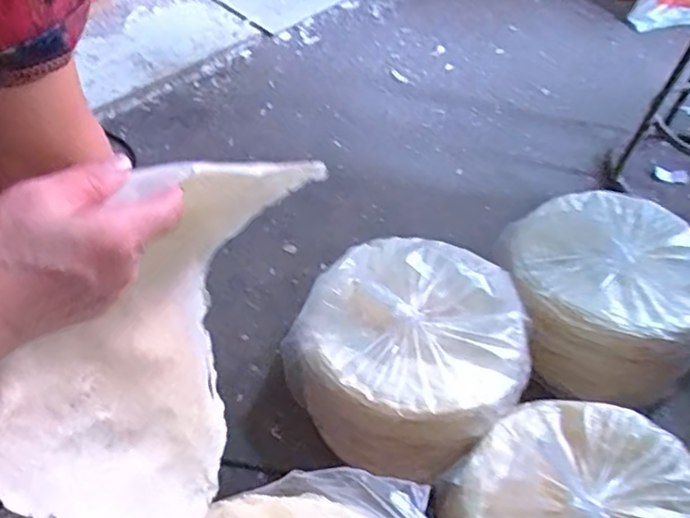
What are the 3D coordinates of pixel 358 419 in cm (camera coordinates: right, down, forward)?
(2.2, 25.9, 95.3)

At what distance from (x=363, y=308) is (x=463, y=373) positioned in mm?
195

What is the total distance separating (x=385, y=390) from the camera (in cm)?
90.0

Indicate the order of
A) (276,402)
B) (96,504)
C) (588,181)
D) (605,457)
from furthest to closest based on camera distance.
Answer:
1. (588,181)
2. (276,402)
3. (605,457)
4. (96,504)

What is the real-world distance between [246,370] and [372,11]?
5.189 ft

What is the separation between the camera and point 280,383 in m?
1.161

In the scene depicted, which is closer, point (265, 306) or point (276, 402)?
point (276, 402)

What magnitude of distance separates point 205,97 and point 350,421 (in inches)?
47.53

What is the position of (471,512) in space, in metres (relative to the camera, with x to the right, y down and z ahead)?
(0.176, 0.351, 0.816)

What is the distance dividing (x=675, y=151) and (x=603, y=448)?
2.868 feet

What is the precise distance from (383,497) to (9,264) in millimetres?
490

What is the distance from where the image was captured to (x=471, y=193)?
1529mm

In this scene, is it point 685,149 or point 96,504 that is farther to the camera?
point 685,149

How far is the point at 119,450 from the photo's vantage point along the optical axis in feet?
1.246

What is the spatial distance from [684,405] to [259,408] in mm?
822

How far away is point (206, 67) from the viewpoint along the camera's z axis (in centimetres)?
189.8

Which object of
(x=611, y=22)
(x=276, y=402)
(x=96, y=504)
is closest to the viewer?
(x=96, y=504)

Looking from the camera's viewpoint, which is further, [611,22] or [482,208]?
[611,22]

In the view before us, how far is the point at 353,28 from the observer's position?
82.77 inches

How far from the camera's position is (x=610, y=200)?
120.6cm

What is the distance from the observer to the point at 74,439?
1.136ft

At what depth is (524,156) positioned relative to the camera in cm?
156.0

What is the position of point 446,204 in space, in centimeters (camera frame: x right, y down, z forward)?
(26.3, -14.1, 152.7)
